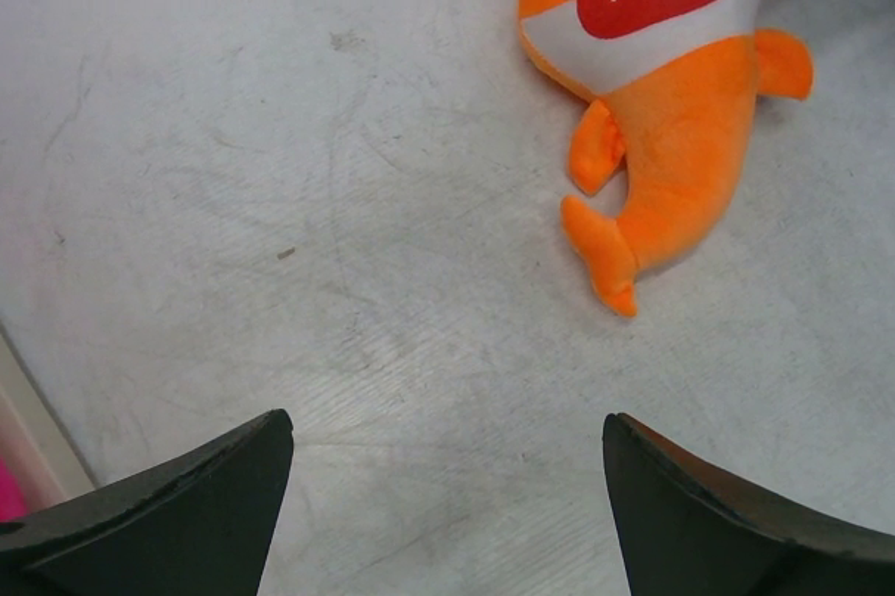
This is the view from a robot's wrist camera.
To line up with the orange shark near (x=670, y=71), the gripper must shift right.
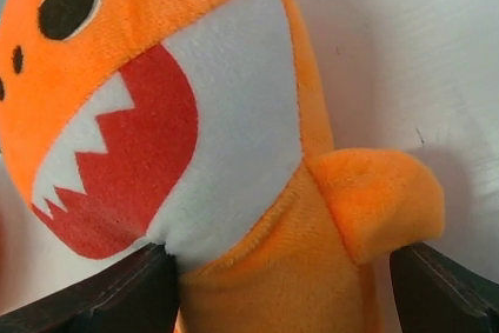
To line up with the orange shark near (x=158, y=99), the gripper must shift left.
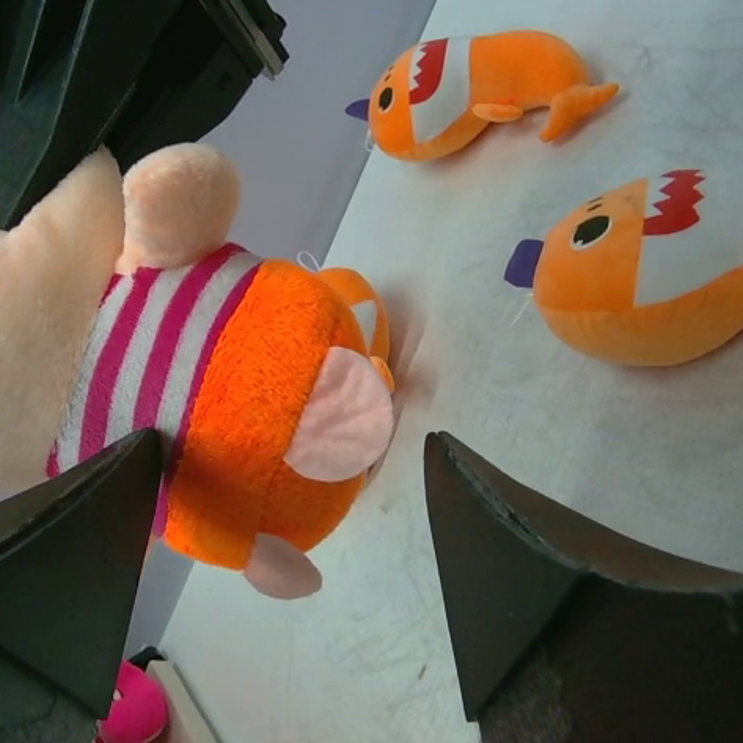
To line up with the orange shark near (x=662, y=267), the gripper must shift right.
